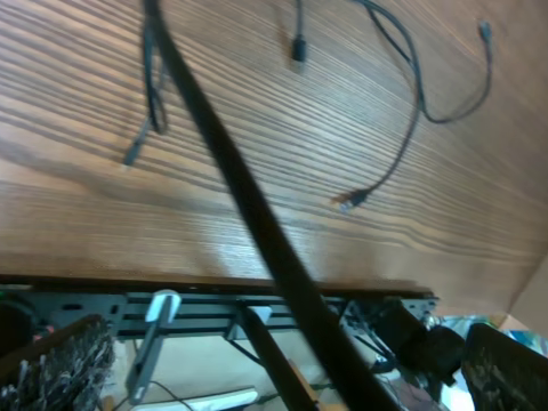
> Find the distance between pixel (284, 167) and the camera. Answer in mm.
Roughly 395 mm.
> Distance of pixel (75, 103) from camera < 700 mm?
Yep.
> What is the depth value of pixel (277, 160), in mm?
Roughly 387 mm.
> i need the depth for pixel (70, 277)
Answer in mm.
Roughly 343 mm.
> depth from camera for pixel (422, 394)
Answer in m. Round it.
Roughly 0.50 m.
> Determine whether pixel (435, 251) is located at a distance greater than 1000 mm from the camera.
Nope.
